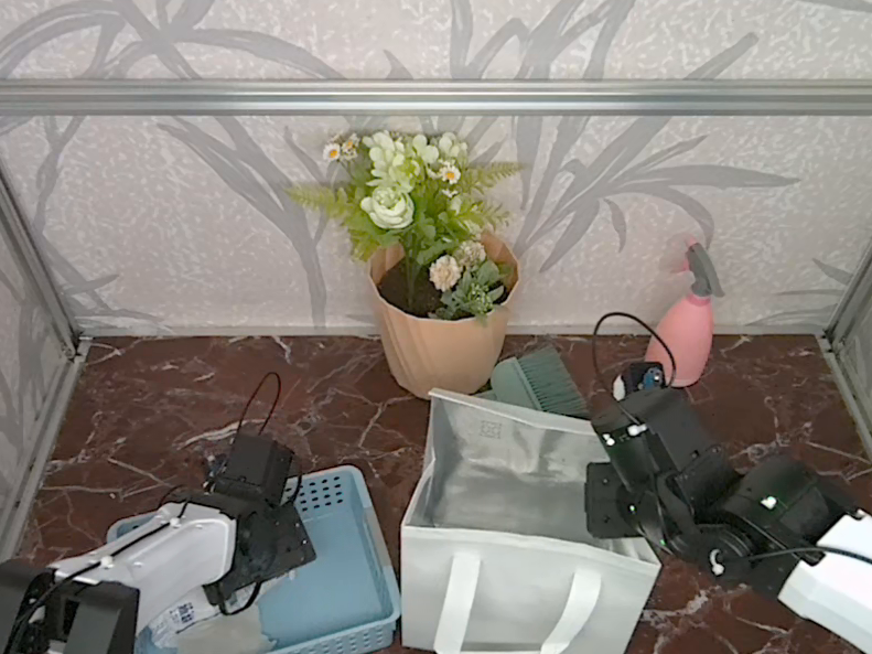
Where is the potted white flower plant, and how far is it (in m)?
(441, 277), 1.032 m
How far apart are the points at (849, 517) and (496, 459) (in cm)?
42.7
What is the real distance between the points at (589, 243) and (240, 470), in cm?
63.7
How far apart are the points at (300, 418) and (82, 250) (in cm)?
39.5
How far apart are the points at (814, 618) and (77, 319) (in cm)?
110.5
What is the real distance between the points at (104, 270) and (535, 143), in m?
0.64
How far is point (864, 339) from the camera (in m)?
1.23
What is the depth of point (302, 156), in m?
1.05
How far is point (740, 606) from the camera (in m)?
0.96
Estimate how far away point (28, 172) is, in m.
1.06
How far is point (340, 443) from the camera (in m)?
1.11
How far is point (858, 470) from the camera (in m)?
1.08
